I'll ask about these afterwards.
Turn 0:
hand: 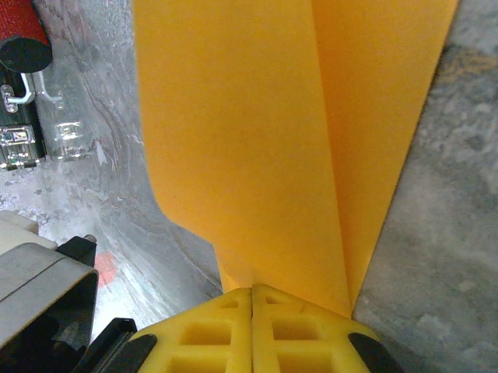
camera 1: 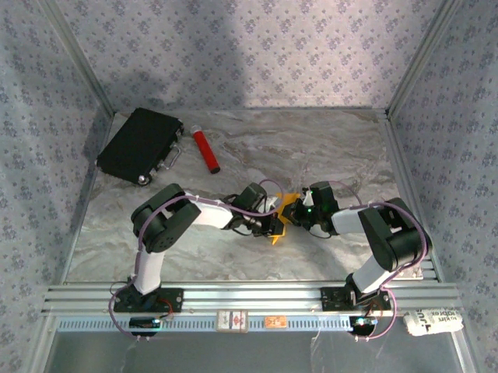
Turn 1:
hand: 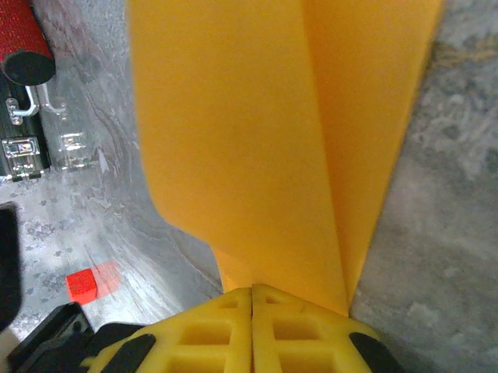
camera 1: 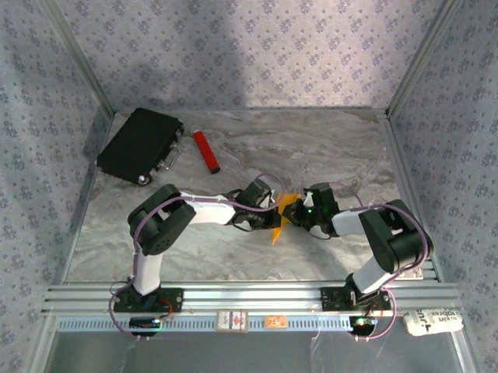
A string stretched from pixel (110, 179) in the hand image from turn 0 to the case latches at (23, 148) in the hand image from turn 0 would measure 327 millimeters.
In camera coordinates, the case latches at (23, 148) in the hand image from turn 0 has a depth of 433 millimeters.
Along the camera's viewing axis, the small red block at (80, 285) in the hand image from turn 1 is 381 millimeters out.
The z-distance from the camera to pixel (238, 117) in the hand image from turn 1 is 84 millimeters.
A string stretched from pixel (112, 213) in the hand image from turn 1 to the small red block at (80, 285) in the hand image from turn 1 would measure 214 millimeters.
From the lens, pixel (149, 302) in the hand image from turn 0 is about 201 millimeters away.
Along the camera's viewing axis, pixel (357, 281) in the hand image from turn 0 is 66 millimeters out.
